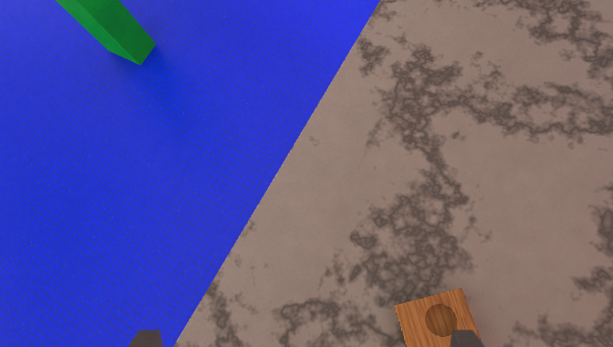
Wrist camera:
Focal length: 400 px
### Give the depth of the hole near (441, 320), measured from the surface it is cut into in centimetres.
1.0 cm.

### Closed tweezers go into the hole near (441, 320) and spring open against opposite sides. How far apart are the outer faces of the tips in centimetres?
3.2 cm.

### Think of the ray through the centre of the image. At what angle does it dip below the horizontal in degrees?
68°.

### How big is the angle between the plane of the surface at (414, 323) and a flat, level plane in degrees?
0°.

